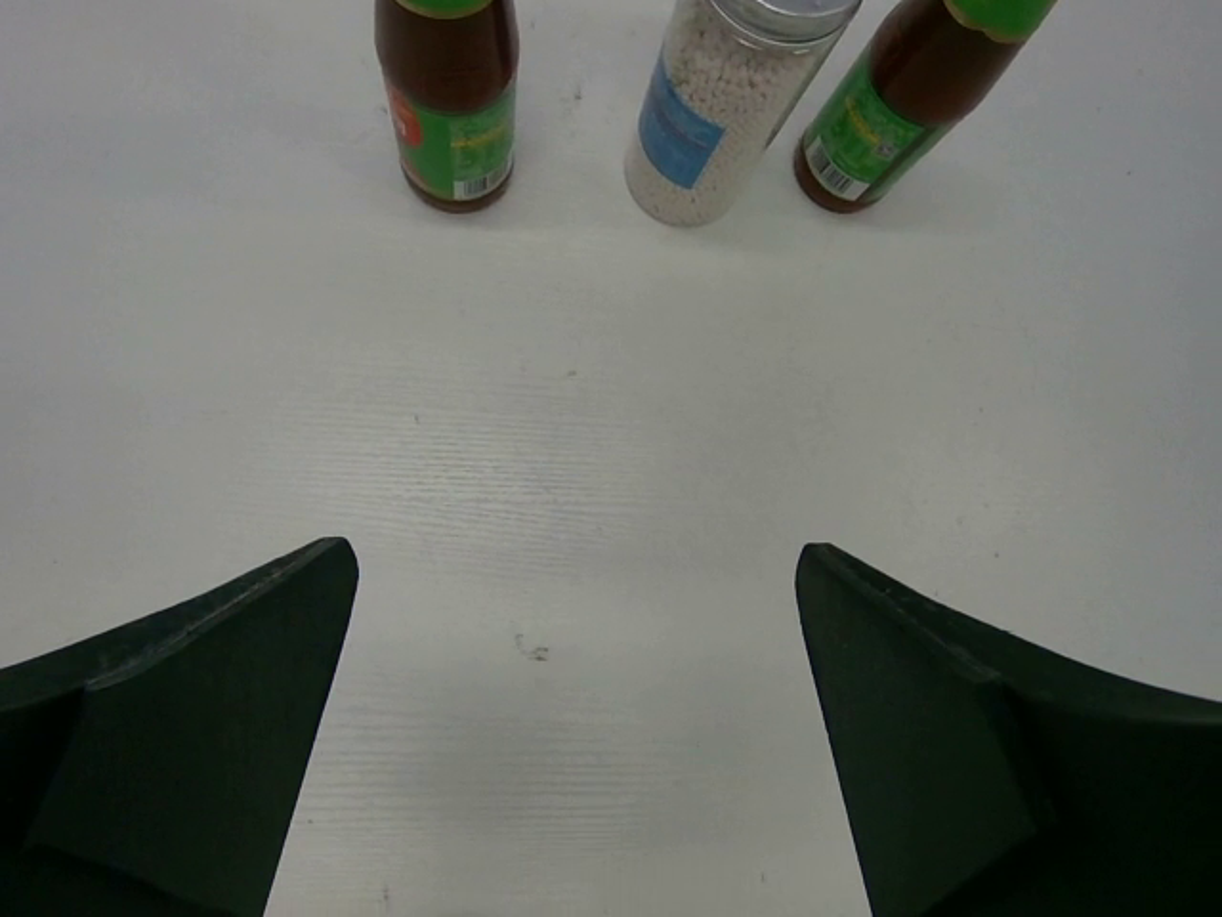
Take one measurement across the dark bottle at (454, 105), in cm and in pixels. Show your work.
Real size ~ 4.7 cm
Edge pixels: (388, 105), (514, 105)
Size in the image = 514 - 388 = 126 px
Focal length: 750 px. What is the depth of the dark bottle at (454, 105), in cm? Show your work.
Depth = focal length * real size / size in the image = 750 * 4.7 / 126 = 28.0 cm
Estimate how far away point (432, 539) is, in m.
0.330
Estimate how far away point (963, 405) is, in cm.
37.7
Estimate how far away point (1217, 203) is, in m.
0.418
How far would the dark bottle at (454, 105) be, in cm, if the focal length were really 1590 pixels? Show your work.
Depth = focal length * real size / size in the image = 1590 * 4.7 / 126 = 59.3 cm
